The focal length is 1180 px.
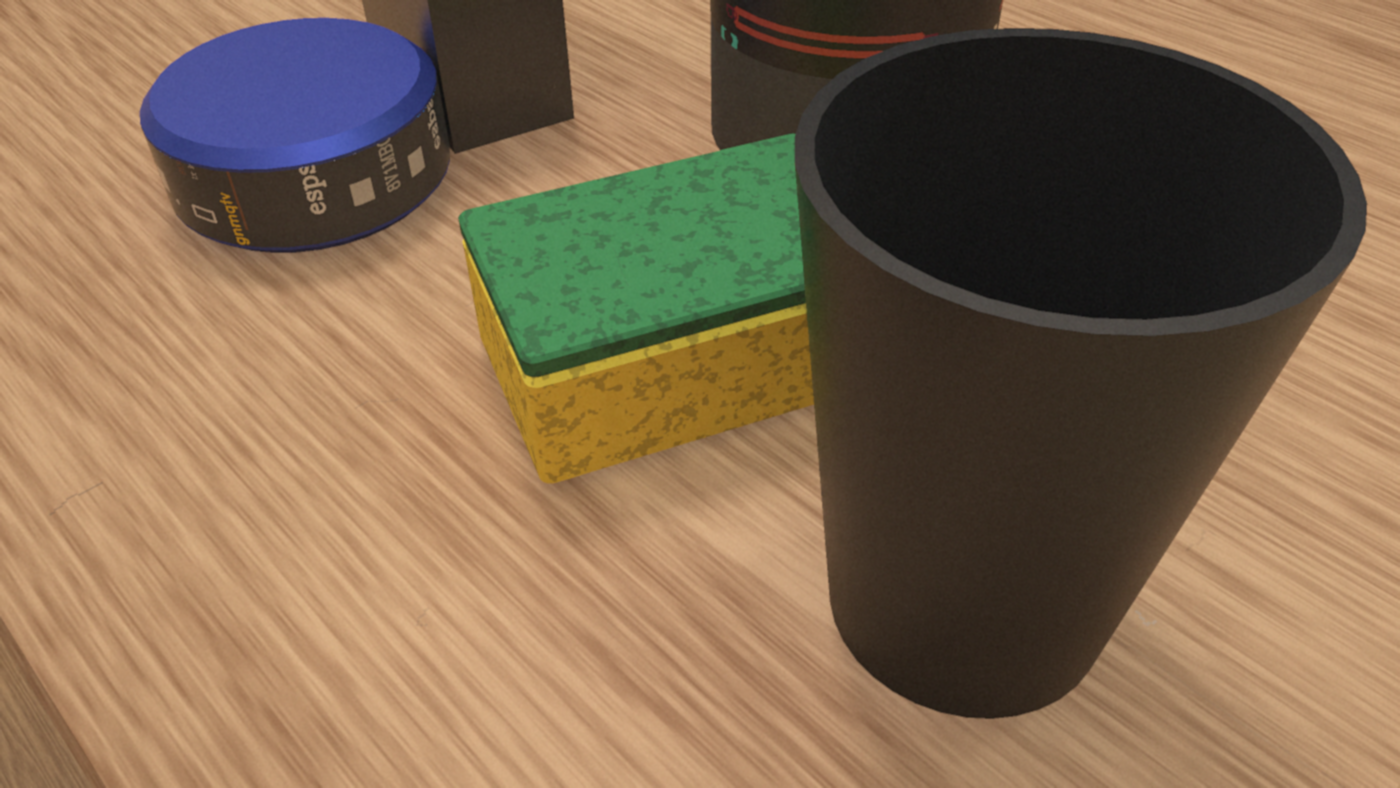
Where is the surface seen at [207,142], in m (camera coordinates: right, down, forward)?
(-0.134, -0.068, 0.319)

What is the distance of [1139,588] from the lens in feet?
0.683

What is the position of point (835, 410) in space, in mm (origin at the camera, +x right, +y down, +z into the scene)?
(22, 3, 190)

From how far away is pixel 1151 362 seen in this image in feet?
0.488

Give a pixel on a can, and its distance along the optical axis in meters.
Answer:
(297,134), 0.322 meters

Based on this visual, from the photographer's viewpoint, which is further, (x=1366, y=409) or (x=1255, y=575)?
(x=1366, y=409)

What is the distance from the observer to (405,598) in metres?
0.251

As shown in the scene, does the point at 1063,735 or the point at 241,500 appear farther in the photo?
the point at 241,500

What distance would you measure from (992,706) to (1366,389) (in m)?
0.145

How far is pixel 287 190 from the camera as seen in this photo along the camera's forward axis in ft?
1.057

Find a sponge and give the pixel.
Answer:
(645, 306)

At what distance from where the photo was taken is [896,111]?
203 millimetres

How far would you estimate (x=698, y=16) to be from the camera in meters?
0.446

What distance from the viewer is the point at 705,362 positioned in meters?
0.266

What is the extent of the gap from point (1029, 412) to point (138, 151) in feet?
1.078

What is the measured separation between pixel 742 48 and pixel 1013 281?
14.4 centimetres

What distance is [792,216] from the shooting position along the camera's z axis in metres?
0.282

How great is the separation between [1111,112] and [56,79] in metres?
0.373

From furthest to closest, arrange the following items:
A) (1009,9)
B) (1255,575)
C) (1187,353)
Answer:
(1009,9) > (1255,575) > (1187,353)
